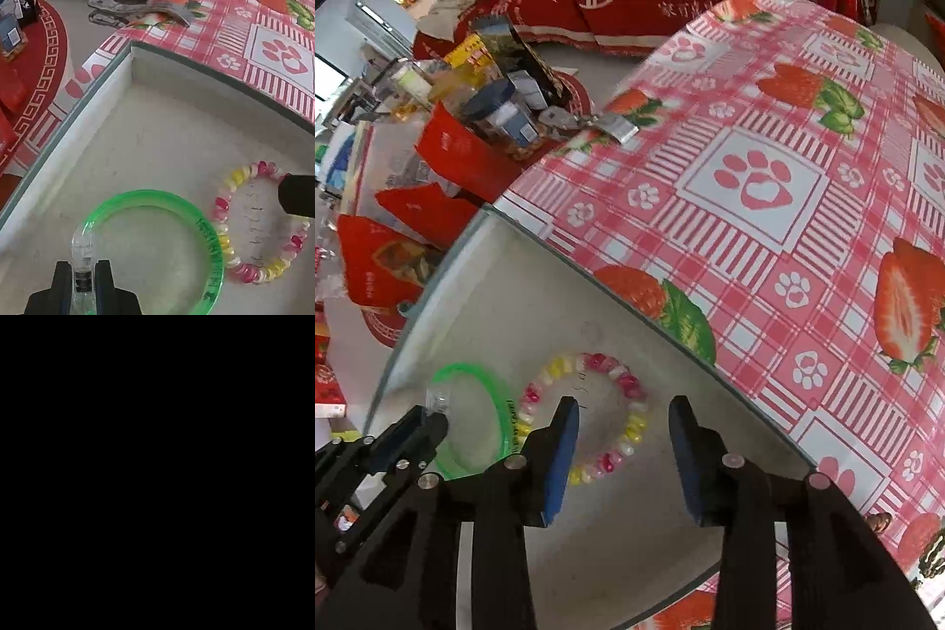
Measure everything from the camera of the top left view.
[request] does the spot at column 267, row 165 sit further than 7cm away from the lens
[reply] Yes.
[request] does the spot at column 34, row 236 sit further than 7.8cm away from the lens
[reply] Yes.
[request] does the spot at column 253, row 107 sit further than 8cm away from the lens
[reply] Yes.
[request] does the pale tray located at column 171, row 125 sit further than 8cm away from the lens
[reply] Yes.
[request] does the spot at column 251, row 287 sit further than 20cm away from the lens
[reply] No.
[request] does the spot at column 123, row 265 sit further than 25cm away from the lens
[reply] No.
